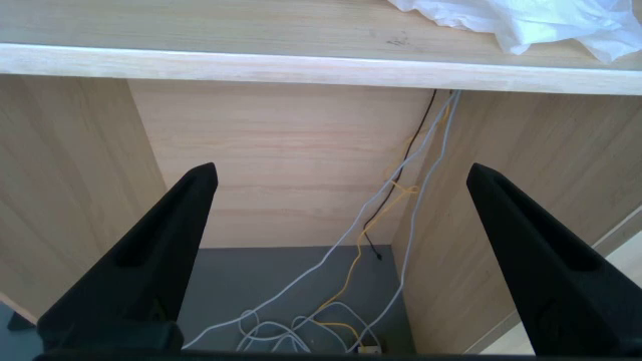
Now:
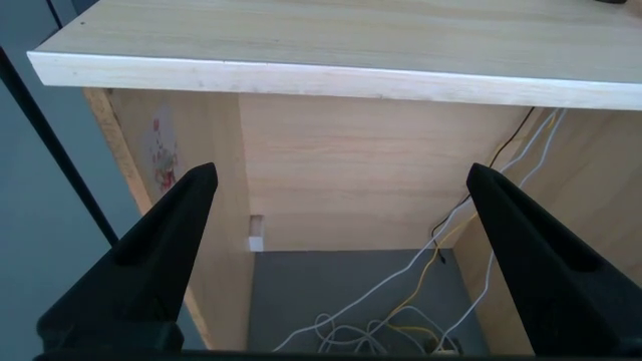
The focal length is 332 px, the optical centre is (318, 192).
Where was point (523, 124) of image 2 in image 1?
[426, 115]
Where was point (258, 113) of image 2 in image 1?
[153, 109]
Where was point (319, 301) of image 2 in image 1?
[246, 296]
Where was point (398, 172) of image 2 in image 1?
[313, 167]
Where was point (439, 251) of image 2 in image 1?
[373, 247]
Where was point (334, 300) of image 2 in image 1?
[261, 295]
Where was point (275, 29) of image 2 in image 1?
out of view
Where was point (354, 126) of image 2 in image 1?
[254, 121]
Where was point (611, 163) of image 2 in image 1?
[489, 153]
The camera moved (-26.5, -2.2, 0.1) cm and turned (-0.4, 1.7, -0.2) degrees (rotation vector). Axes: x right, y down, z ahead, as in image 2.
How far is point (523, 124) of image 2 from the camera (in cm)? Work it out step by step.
Same point in image 1: (426, 115)
Lens distortion: small
Without the rotation = (426, 115) rotated by (0.4, -1.7, 0.2) degrees = (416, 114)
Parallax in x = 416 - 523 = -107 px
Pixels from centre = 416 - 318 = 98 px
Depth = (focal length * move right - pixels from centre * move ahead) / parallax = (332 * (-26.5) - 98 * 0.1) / (-107) = (-8798 - 9.8) / (-107) = -8807.8 / (-107) = 82.3 cm
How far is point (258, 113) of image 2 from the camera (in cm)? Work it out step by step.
Same point in image 1: (153, 109)
Lens distortion: small
Without the rotation = (153, 109) rotated by (0.4, -1.7, 0.2) degrees = (141, 105)
Parallax in x = 141 - 258 = -117 px
Pixels from centre = 141 - 318 = -177 px
Depth = (focal length * move right - pixels from centre * move ahead) / parallax = (332 * (-26.5) - (-177) * 0.1) / (-117) = (-8798 - (-17.7)) / (-117) = -8780.3 / (-117) = 75.0 cm
